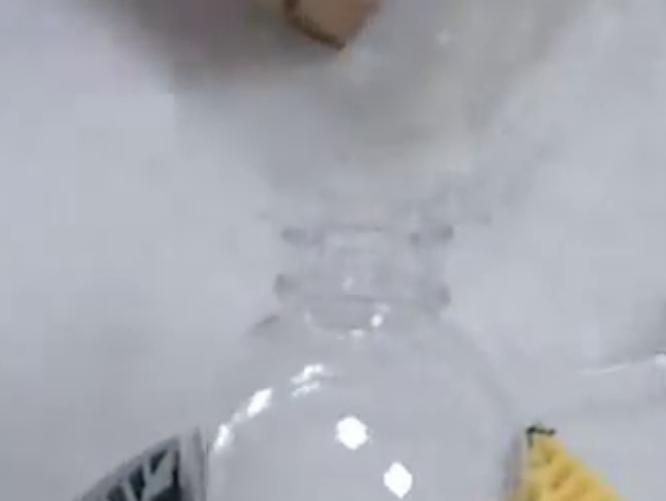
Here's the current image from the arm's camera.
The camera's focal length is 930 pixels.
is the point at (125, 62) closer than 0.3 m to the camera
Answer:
yes
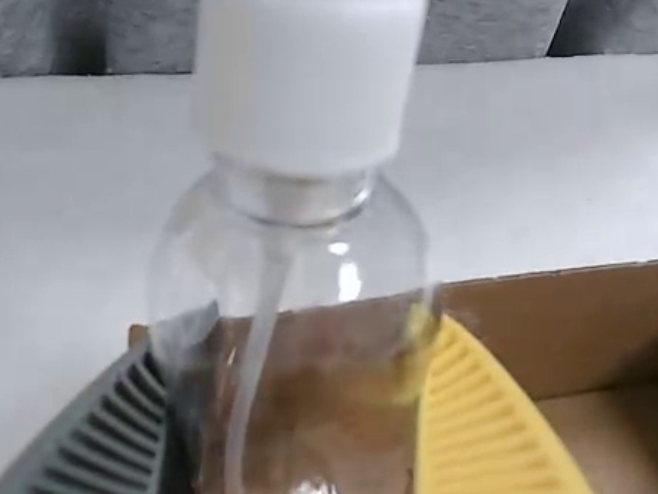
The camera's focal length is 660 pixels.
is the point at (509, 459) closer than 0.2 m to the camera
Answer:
yes
